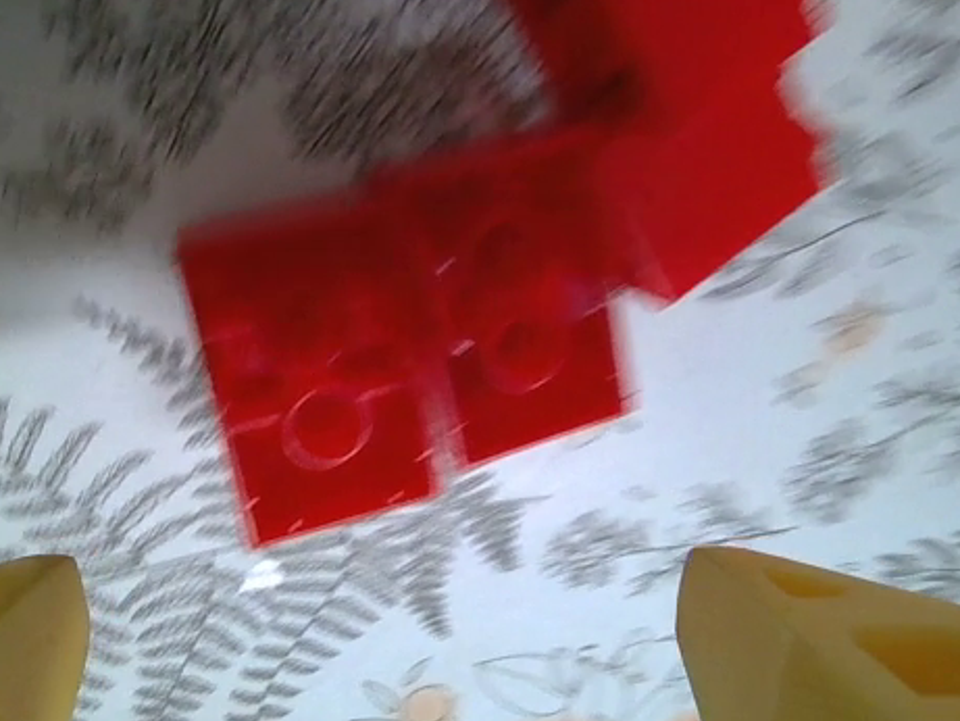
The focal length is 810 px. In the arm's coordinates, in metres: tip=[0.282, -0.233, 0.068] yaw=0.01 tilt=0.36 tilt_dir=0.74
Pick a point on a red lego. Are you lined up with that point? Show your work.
Red lego: at (307, 305)
Where the gripper would land: (323, 473)
Offset right in the image ≈ -0.002 m
Offset up in the image ≈ 0.027 m
Image right, in the arm's axes = (cos(yaw), sin(yaw)) = (cos(0.01), sin(0.01)) = (1.000, 0.010)
Image up, in the arm's axes = (-sin(yaw), cos(yaw)) = (-0.010, 1.000)
Move = offset right · image right + offset up · image up = -0.002 · (1.000, 0.010) + 0.027 · (-0.010, 1.000) = (-0.002, 0.027) m
Goal = tip + move = (0.282, -0.233) + (-0.002, 0.027) = (0.280, -0.206) m
Length of the move = √((-0.002)² + 0.027²) = 0.027 m
Lined up (within 0.02 m)? 0.027 ≥ 0.02, so no
